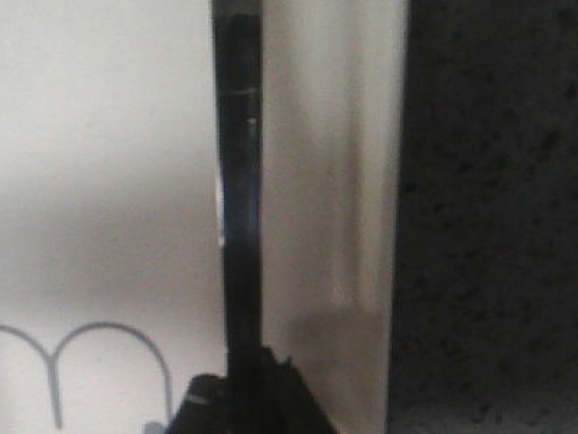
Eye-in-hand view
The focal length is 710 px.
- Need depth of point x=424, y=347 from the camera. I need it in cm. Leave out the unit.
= 13.6
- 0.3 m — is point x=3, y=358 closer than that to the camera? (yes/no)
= yes
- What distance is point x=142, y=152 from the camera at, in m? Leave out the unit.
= 0.123
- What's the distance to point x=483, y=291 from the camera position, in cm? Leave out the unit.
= 13.2
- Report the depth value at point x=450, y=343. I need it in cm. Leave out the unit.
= 13.6
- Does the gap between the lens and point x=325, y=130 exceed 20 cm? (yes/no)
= no
